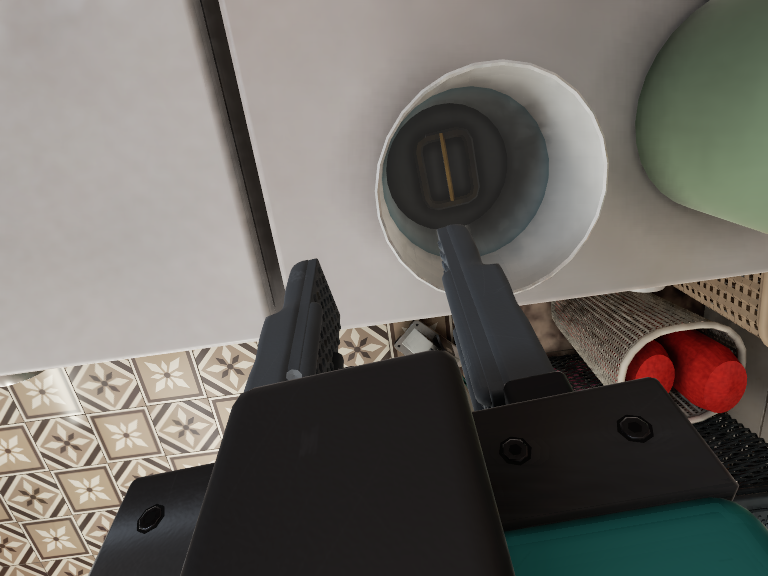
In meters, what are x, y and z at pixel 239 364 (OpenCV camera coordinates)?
(-0.449, 0.238, 1.320)

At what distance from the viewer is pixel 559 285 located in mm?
348

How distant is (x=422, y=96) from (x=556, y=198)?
97mm

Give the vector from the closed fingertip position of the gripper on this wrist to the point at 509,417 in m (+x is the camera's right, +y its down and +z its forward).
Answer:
(0.020, 0.026, -0.088)

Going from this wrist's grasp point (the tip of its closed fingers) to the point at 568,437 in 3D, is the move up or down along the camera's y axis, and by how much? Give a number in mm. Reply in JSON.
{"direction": "down", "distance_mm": 28}

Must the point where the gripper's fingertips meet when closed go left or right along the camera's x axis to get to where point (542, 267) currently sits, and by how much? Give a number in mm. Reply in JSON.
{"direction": "right", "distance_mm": 75}

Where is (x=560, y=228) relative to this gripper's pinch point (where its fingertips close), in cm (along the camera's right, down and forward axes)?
(8.7, -2.4, 5.2)

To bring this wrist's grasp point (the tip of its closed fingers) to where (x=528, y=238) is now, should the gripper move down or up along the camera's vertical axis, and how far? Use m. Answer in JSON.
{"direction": "up", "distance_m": 0.022}

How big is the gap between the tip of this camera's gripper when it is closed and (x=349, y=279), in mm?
185

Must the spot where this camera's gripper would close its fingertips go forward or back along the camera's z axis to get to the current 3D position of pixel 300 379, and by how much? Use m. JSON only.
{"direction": "back", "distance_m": 0.101}

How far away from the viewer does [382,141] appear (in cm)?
30.6

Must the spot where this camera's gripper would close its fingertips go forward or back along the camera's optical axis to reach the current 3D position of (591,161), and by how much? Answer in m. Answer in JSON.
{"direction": "forward", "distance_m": 0.030}

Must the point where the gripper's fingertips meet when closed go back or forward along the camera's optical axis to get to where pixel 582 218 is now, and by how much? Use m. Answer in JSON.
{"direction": "forward", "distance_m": 0.037}

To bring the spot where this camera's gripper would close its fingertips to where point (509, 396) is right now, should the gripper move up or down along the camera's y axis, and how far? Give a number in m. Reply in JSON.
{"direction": "down", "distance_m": 0.026}

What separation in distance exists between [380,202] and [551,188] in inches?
4.10

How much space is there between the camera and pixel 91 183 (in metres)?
0.31

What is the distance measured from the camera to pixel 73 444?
140.3 centimetres

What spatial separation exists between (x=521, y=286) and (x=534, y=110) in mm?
90

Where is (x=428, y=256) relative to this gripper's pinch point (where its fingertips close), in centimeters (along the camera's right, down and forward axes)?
(2.4, -1.3, 7.9)

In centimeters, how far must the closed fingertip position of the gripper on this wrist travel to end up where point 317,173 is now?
18.0
